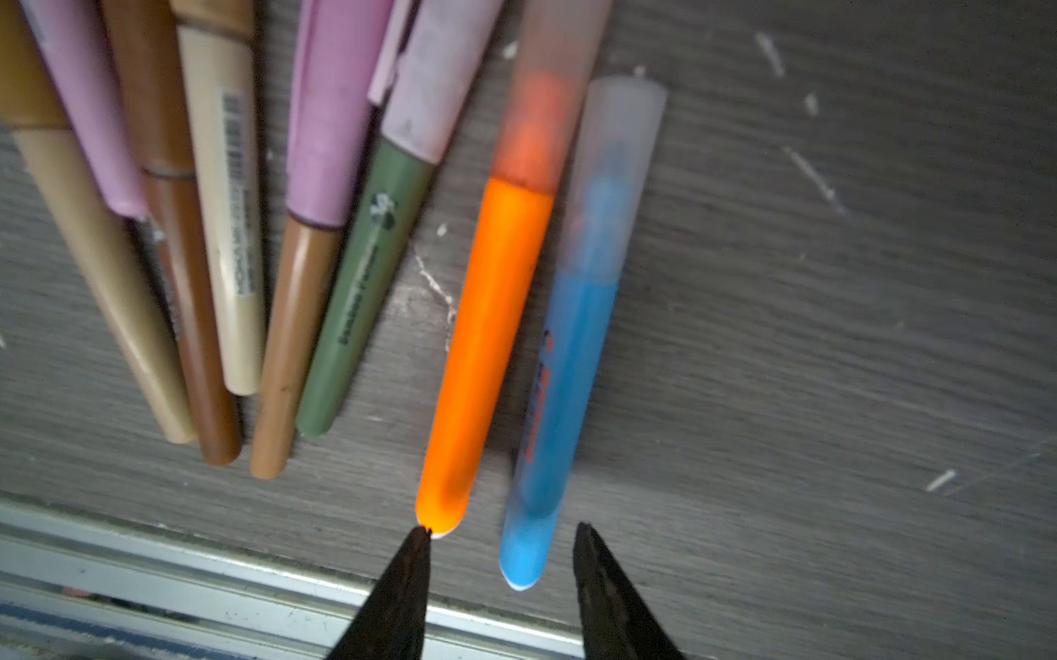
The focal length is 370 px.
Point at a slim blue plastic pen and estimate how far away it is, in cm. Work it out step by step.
Position in the image: (571, 353)
Endpoints: (504, 578), (632, 76)
Size in the image = sqrt((632 - 504)^2 + (578 - 76)^2) = 518 px
True size: about 12.9 cm
Depth = focal length * true size / size in the image = 370 * 12.9 / 518 = 9.2 cm
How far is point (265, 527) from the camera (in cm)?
13.5
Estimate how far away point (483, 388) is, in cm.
9.3
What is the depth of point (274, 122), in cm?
8.5
